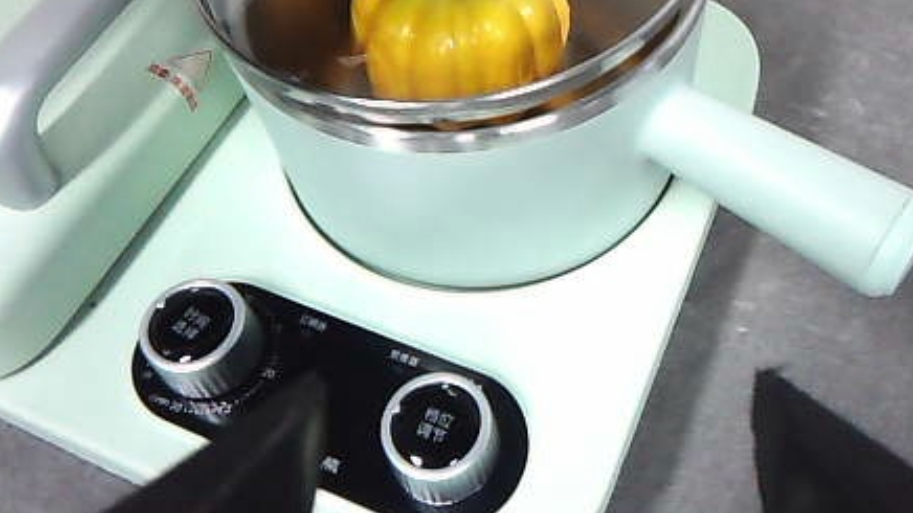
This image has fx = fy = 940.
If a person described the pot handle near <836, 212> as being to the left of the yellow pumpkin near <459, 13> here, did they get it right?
no

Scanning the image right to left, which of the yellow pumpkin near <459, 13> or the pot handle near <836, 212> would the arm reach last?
the yellow pumpkin

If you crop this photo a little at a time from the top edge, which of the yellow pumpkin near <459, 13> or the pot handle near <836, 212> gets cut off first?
the yellow pumpkin

